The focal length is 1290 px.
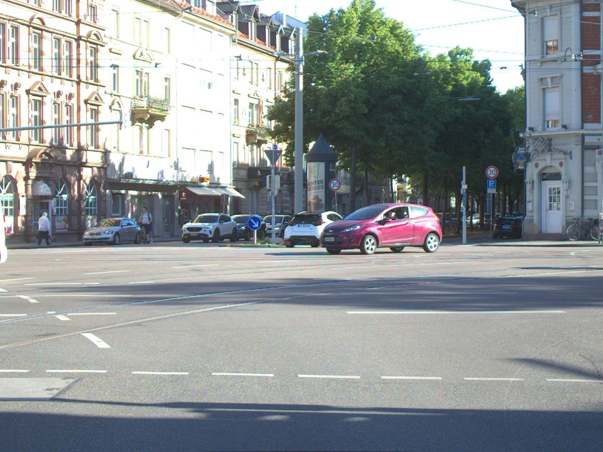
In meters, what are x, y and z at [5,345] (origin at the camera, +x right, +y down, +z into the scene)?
(-2.96, 1.19, 12.89)

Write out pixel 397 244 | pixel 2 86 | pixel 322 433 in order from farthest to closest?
pixel 2 86, pixel 397 244, pixel 322 433

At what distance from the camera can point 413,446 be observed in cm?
800

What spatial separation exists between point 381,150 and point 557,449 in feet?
219

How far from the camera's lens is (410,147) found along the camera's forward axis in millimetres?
74533

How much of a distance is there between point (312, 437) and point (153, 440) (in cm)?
102

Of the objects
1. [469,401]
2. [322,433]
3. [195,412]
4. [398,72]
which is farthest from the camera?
[398,72]

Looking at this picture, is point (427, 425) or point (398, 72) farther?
point (398, 72)

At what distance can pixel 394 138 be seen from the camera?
68425 mm

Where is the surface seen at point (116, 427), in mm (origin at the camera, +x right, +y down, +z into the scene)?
(-1206, 1306, 8416)

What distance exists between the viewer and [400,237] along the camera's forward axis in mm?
37003

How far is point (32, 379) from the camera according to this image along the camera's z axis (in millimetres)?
10462

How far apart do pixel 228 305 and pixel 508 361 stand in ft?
21.2

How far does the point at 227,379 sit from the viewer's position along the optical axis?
10.7m

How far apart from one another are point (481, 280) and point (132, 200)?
188 feet

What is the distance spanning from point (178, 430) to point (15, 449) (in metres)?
1.16

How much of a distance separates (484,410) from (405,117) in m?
59.7

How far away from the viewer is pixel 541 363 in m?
12.1

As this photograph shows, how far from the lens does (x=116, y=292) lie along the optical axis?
2014cm

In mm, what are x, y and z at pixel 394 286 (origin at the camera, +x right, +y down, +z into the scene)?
(1555, 1020, 21757)

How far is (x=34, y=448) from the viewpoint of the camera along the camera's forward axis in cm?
775

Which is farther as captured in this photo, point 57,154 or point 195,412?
point 57,154

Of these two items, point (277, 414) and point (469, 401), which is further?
point (469, 401)
